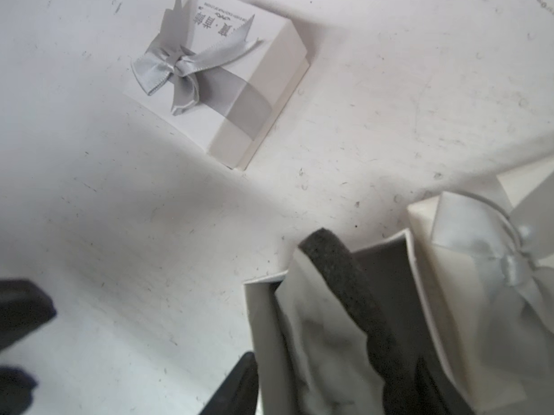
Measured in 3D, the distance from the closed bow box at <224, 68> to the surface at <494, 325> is 15.5 cm.
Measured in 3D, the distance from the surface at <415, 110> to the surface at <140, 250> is 18.0 cm.
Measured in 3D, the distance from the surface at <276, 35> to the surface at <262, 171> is 6.7 cm.
